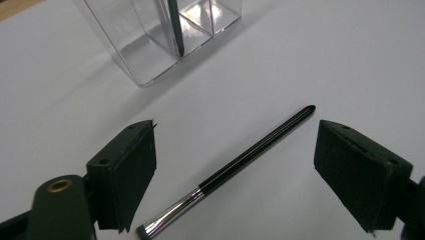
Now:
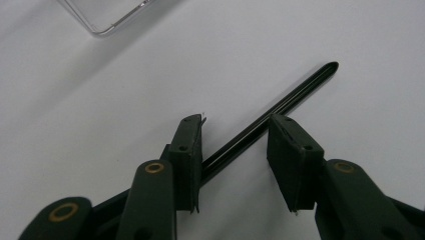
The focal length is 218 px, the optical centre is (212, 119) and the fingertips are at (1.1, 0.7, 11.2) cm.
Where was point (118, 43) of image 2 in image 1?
[156, 92]
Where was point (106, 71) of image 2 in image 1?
[146, 111]
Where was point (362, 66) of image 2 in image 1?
[334, 108]
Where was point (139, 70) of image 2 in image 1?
[170, 111]
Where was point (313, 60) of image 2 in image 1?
[296, 103]
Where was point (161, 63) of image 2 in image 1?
[186, 106]
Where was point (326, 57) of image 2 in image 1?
[307, 101]
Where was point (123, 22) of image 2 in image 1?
[160, 77]
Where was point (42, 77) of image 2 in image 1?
[101, 115]
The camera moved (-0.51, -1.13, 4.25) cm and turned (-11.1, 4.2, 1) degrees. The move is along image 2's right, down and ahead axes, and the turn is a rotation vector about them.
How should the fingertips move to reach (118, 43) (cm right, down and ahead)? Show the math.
In image 1: (156, 92)
Lens distortion: small
Corrected for the turn = (156, 92) rotated by (11.1, -4.2, -1) degrees = (135, 48)
Parallax in x = 135 - 118 = 17 px
Pixels from centre = 135 - 212 = -77 px
Depth = (focal length * move right - pixels from centre * move ahead) / parallax = (218 * (-0.51) - (-77) * 4.25) / 17 = (-111.18 - (-327.25)) / 17 = 216.07 / 17 = 12.7 cm
Right of the camera = (x - centre x) * depth / focal length = (118 - 212) * 12.7 / 218 = -5.5 cm
Down from the camera = (y - centre y) * depth / focal length = (43 - 119) * 12.7 / 218 = -4.4 cm
Offset = (right, down, depth) - fingertips = (-5.5, -4.4, 12.7) - (1.1, 0.7, 11.2) = (-6.6, -5.1, 1.5) cm
Would the fingertips close on that exact spot? no
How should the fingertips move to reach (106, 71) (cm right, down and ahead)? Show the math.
In image 1: (146, 111)
Lens distortion: small
Corrected for the turn = (146, 111) rotated by (11.1, -4.2, -1) degrees = (126, 68)
Parallax in x = 126 - 106 = 20 px
Pixels from centre = 126 - 212 = -86 px
Depth = (focal length * move right - pixels from centre * move ahead) / parallax = (218 * (-0.51) - (-86) * 4.25) / 20 = (-111.18 - (-365.5)) / 20 = 254.32 / 20 = 12.7 cm
Right of the camera = (x - centre x) * depth / focal length = (106 - 212) * 12.7 / 218 = -6.2 cm
Down from the camera = (y - centre y) * depth / focal length = (71 - 119) * 12.7 / 218 = -2.8 cm
Offset = (right, down, depth) - fingertips = (-6.2, -2.8, 12.7) - (1.1, 0.7, 11.2) = (-7.3, -3.5, 1.5) cm
Would the fingertips close on that exact spot? no
